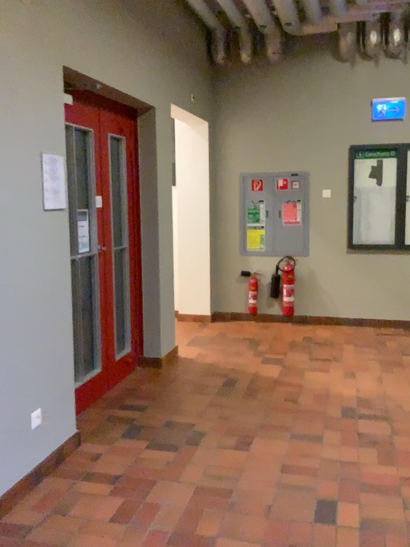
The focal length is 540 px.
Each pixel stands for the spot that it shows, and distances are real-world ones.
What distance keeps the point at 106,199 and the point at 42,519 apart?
2319 mm

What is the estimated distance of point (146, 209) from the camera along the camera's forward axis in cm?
451

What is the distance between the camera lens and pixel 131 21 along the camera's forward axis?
3878 millimetres

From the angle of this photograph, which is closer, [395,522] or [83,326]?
[395,522]

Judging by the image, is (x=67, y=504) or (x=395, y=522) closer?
(x=395, y=522)

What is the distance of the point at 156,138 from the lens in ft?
14.6

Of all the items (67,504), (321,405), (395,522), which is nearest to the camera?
(395,522)

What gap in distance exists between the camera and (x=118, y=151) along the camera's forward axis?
14.1 feet

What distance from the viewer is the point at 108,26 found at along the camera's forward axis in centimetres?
351

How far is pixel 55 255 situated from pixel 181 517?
1.49 m

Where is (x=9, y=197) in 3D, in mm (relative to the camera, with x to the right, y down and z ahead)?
(-916, -358, 2547)

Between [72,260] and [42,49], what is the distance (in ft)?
4.67

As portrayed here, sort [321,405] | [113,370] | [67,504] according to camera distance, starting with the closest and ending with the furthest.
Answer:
[67,504], [321,405], [113,370]

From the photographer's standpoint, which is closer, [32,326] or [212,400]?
[32,326]

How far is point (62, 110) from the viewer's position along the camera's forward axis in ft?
10.5

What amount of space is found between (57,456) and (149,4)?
11.0ft

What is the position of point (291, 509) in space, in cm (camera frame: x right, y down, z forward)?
(40, 109, 256)

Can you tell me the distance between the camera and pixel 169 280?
186 inches

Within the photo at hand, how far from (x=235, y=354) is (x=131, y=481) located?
2281 mm

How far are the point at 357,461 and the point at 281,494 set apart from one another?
1.80 ft

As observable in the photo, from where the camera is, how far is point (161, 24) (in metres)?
4.50

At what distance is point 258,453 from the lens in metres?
3.10

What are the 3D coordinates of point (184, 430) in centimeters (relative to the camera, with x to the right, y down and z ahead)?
(-13, 97, 342)
